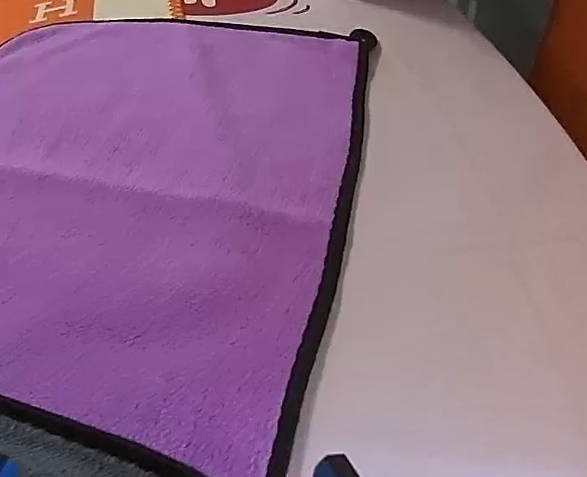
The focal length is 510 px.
What is the direct line distance between pixel 449,266 and pixel 138,382? I need it in inches.

6.1 inches

Need depth of pixel 138,382 from the camera. I need it in inches.

7.2 inches

Let me know the depth of pixel 449,266. I need it in inches.

9.5 inches

